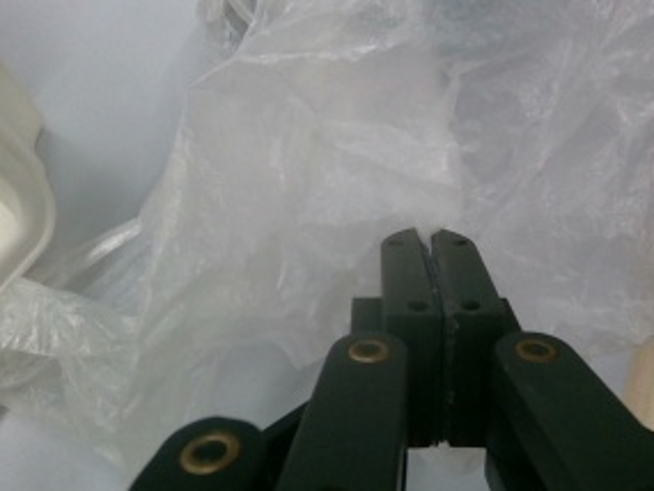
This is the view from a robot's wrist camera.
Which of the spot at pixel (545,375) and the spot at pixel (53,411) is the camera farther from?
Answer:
The spot at pixel (53,411)
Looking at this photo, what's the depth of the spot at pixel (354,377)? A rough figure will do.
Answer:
3 in
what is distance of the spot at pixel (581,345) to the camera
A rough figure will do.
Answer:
5 in
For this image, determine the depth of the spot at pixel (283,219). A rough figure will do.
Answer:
5 in
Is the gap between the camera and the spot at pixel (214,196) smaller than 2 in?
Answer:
No
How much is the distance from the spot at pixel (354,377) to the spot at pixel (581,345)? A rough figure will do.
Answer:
3 in
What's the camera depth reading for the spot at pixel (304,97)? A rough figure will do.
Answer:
6 in
